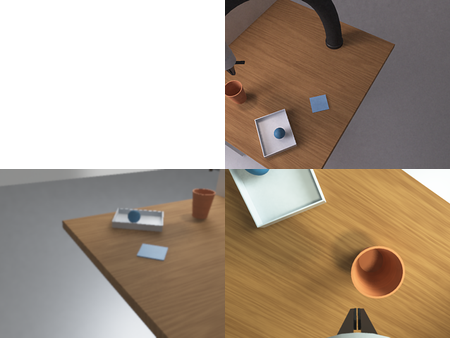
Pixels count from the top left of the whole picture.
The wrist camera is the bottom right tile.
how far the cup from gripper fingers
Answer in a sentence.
The gap is 16.4 centimeters.
